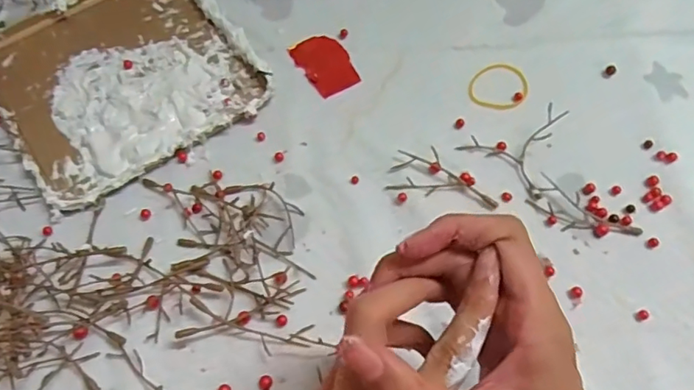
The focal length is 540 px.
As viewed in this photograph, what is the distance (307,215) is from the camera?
396 millimetres

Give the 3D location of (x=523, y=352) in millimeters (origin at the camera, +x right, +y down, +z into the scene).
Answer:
(67, 60, 206)

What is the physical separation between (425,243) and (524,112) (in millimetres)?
266

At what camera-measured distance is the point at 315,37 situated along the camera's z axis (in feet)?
1.550

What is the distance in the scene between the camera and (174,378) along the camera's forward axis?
34.2 cm

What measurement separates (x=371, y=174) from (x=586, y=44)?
0.766 ft

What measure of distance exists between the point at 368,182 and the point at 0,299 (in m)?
0.261

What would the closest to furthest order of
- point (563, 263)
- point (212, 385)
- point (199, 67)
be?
point (212, 385) < point (563, 263) < point (199, 67)

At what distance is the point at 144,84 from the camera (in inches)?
17.32

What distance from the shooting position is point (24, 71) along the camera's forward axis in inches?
17.66

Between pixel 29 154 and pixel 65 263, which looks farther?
pixel 29 154

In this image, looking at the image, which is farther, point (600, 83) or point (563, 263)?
point (600, 83)

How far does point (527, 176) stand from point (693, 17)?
0.809ft

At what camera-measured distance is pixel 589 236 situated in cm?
39.4

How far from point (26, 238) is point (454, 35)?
0.377 meters

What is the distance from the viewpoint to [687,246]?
15.43 inches

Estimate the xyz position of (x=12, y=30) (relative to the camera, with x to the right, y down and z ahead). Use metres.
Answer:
(-0.284, -0.140, 0.461)

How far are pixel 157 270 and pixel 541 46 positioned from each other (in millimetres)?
367

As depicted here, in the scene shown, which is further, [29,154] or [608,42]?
[608,42]

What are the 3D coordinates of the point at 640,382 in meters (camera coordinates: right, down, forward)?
(0.187, 0.119, 0.345)

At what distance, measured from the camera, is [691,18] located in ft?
1.616

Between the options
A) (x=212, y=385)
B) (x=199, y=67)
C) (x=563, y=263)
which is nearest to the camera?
(x=212, y=385)

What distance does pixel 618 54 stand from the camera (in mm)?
470
